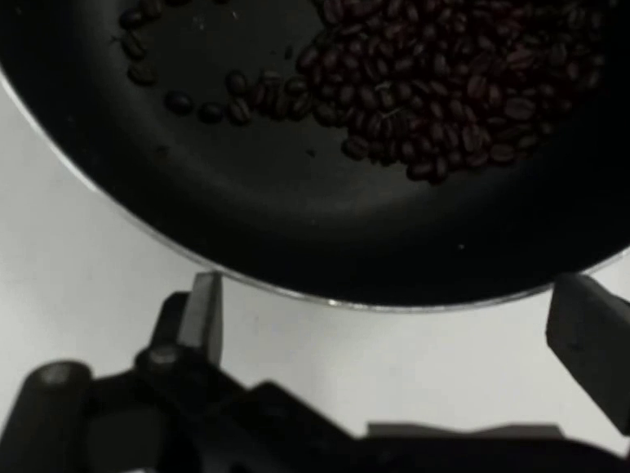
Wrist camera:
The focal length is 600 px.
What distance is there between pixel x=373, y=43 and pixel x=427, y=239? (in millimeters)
approximately 93 millimeters
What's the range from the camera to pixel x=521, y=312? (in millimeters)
approximately 289 millimeters
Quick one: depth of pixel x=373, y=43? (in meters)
approximately 0.275 meters
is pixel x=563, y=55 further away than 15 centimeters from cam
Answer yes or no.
yes
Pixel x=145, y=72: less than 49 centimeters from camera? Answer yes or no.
yes
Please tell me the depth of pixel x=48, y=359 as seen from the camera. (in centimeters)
approximately 25.7 centimeters
